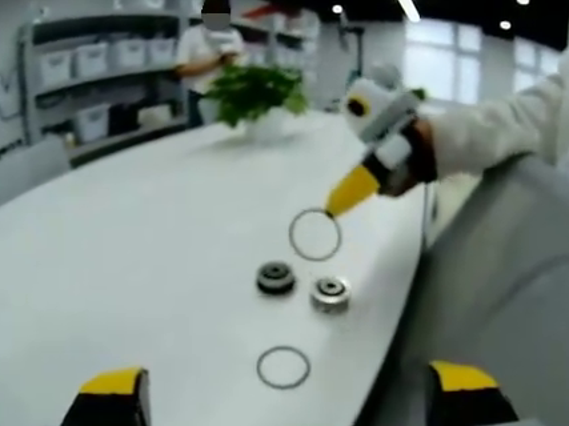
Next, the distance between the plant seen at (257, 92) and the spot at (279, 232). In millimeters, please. 617 mm
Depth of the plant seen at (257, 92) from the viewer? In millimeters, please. 863 mm
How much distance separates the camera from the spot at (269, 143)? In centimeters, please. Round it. 98 cm
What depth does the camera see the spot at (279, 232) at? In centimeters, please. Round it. 42 cm
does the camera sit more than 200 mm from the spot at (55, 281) yes
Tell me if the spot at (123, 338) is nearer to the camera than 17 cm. no
